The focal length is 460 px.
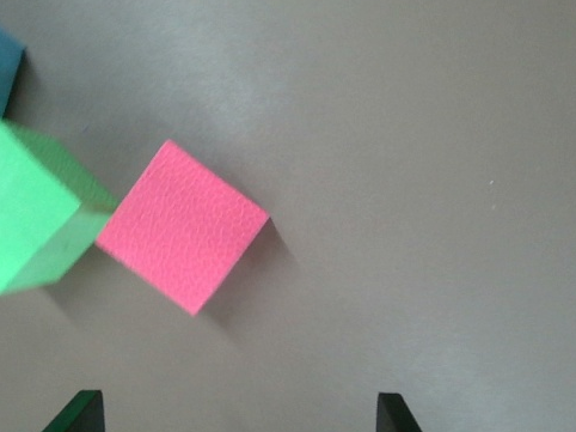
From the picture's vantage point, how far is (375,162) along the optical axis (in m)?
0.278

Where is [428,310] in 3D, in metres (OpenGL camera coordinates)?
(0.084, -0.057, -0.278)

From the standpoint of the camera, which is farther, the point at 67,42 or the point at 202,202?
the point at 67,42

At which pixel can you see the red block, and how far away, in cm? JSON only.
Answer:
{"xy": [185, 224], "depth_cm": 22.0}

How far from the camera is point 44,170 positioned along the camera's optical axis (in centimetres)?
22.2

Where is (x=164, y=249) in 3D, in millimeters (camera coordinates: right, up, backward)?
(-60, -16, -220)

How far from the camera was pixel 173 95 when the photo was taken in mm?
277

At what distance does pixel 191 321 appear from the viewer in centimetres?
27.6

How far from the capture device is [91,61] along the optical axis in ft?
0.908

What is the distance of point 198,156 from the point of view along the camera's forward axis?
0.277m

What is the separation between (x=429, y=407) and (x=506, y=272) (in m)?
0.094

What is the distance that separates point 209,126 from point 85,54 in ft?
0.283

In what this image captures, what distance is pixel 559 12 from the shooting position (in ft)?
0.920

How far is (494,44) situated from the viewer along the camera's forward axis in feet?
0.917

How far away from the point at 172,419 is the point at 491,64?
11.26 inches

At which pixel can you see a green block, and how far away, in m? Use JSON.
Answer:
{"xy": [6, 204], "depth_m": 0.221}

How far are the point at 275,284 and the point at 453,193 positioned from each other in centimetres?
11.9

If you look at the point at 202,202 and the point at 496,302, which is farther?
the point at 496,302
